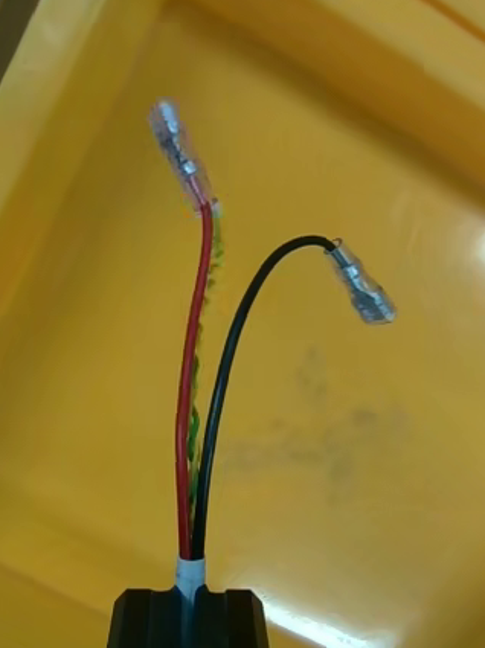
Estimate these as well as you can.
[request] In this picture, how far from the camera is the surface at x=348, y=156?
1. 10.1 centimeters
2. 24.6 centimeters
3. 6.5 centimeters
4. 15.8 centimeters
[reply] 2
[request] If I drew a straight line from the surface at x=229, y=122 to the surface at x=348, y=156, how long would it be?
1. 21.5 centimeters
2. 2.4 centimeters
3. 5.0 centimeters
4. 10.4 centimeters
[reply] 3
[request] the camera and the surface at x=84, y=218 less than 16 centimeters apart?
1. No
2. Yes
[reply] 1
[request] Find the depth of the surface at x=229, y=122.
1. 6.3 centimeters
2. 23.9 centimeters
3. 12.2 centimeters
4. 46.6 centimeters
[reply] 2
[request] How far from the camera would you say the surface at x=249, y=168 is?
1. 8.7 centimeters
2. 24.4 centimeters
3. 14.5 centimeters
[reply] 2
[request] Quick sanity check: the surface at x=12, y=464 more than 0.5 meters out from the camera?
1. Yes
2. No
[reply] 2
